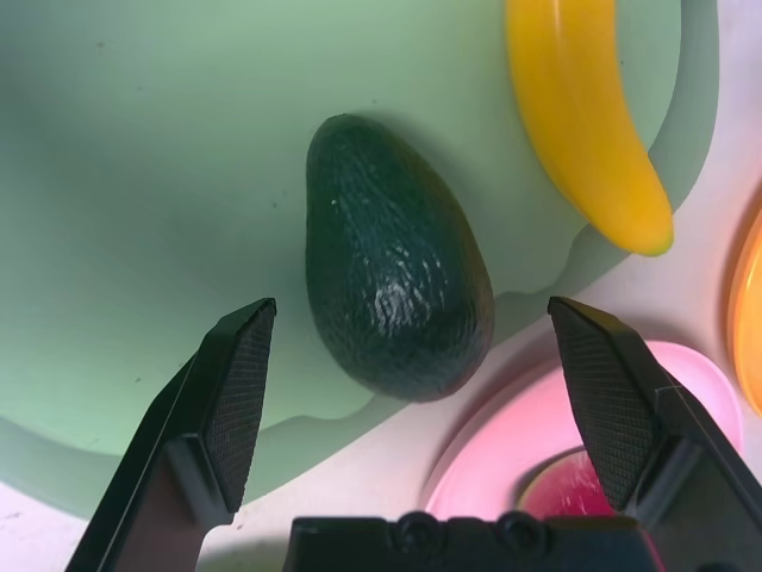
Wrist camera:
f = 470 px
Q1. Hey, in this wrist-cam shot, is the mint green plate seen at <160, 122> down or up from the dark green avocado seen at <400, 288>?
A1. Up

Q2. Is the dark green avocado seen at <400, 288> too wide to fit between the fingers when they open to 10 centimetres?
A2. No

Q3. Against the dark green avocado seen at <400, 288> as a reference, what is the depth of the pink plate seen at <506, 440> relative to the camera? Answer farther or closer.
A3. Farther

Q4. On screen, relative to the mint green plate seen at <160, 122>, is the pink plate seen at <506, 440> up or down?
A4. Down

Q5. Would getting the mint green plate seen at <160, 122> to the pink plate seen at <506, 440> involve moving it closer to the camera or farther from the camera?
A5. Farther

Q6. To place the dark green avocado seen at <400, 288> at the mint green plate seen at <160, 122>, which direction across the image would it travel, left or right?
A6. Left

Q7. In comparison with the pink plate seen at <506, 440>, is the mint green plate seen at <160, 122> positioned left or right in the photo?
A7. Left

